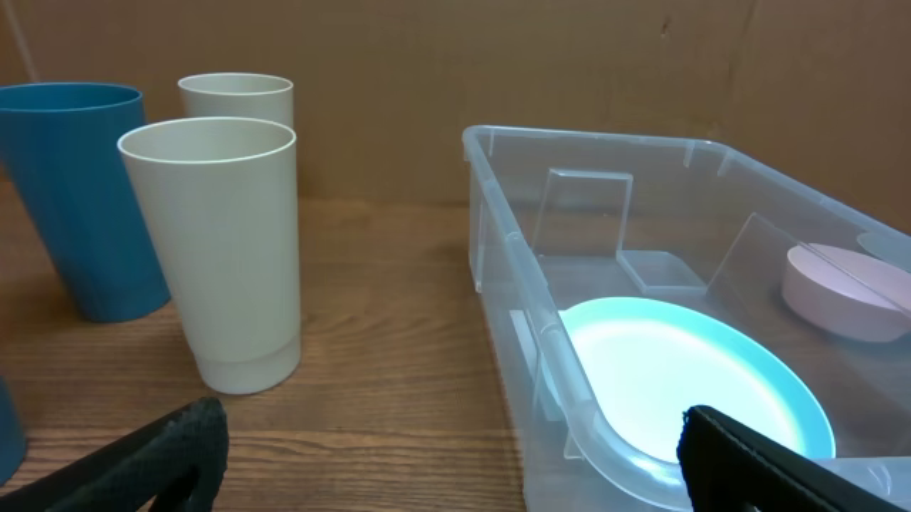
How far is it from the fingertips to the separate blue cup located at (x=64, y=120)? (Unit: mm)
about 322 millimeters
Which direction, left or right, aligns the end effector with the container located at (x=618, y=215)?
right
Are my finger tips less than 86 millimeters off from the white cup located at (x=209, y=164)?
no
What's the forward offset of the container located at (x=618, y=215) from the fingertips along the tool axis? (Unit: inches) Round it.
about 16 inches
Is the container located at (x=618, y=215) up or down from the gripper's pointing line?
down
